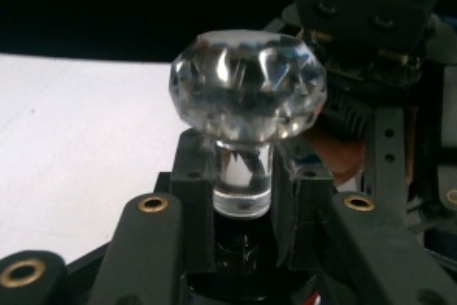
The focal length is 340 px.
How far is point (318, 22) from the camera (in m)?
0.130
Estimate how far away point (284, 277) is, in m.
0.100
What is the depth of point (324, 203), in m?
0.082
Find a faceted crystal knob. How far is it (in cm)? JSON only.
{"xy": [248, 78], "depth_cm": 7.6}
